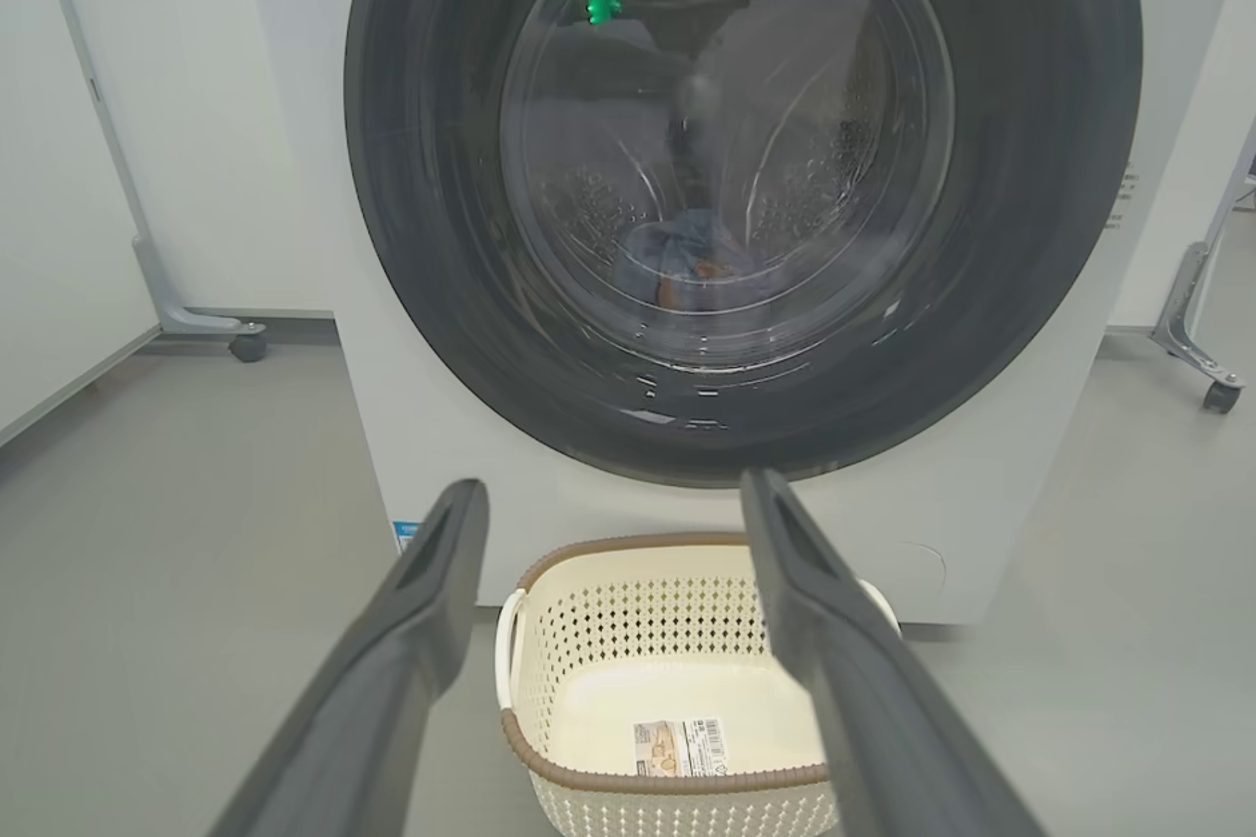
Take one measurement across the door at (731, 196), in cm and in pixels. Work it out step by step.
Real size ≈ 46.5 cm
Edge pixels: (358, 196), (1113, 196)
Apparent size = 1113 - 358 = 755 px
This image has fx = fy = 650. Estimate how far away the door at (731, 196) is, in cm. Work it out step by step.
Distance = focal length * real size / apparent size = 650 * 46.5 / 755 = 40.0 cm
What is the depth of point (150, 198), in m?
1.03
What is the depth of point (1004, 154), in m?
0.40
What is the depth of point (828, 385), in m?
0.48
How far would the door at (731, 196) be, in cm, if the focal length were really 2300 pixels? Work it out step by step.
Distance = focal length * real size / apparent size = 2300 * 46.5 / 755 = 141.7 cm
